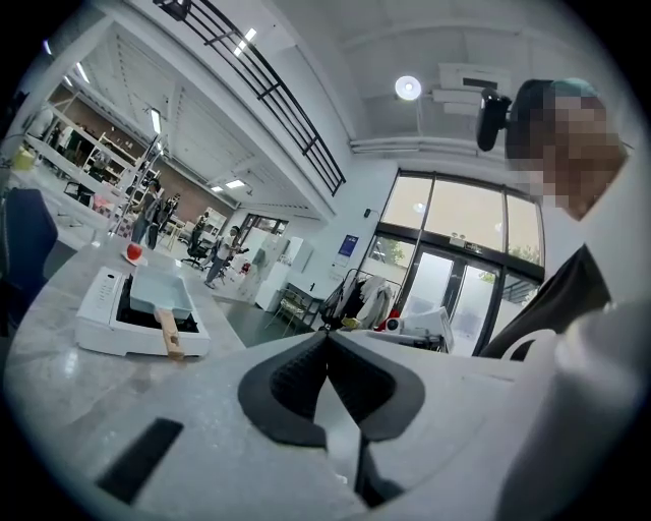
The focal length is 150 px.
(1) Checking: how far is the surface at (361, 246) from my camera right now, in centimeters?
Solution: 280.7 cm
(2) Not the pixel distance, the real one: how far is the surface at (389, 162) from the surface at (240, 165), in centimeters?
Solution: 326.8 cm
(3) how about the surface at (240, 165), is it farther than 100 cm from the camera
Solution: yep
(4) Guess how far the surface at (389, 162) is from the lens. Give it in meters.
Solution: 3.118 m
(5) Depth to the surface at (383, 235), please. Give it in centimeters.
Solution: 280.0 cm
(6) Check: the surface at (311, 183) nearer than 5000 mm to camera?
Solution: yep
